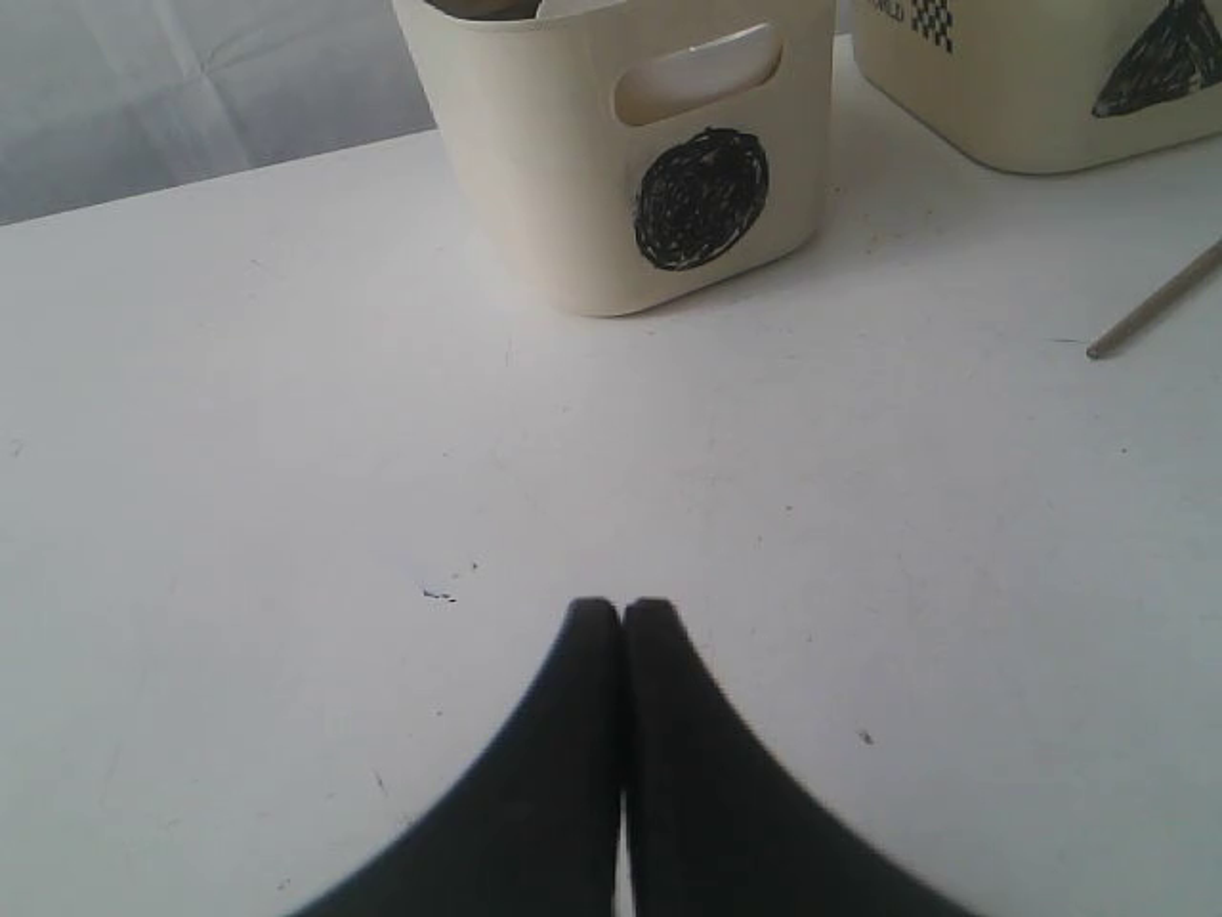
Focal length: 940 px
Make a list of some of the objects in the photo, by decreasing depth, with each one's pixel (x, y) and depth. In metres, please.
- cream plastic basket: [1033, 86]; 0.457 m
- cream plastic basket: [604, 214]; 0.420 m
- brown wooden stick: [1169, 295]; 0.409 m

